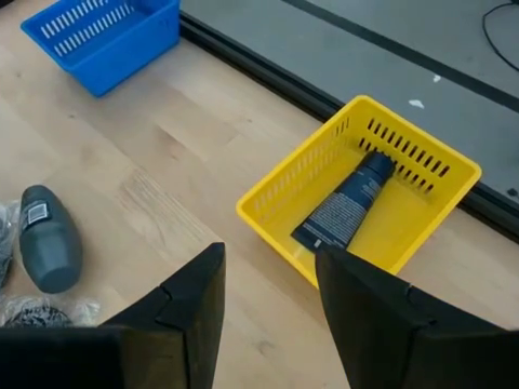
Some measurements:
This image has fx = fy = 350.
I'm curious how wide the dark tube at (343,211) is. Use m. 0.034
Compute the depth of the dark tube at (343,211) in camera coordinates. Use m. 0.293
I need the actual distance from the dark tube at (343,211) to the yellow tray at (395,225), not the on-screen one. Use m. 0.047
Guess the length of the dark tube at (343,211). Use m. 0.103
